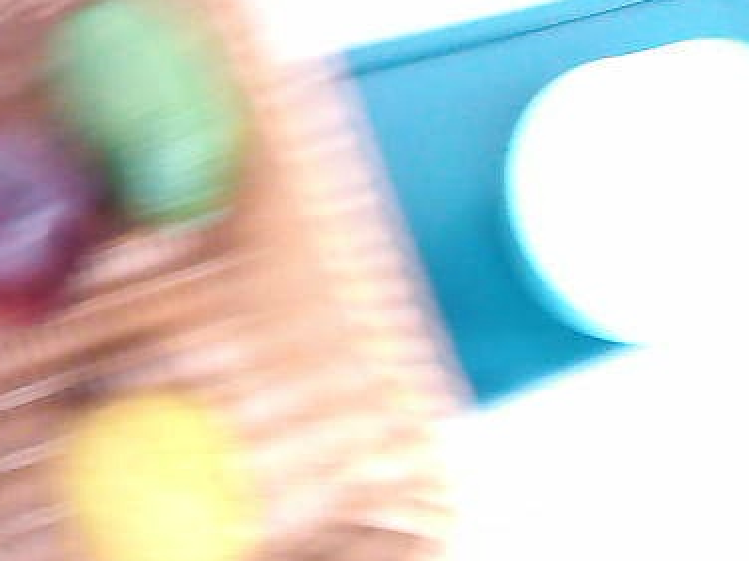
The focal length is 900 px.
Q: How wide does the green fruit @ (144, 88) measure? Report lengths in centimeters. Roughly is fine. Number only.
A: 5
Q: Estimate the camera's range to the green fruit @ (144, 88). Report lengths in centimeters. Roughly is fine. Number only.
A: 29
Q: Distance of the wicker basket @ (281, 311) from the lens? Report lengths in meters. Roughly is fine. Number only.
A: 0.34
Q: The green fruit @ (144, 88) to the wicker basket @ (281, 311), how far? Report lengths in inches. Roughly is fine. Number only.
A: 4
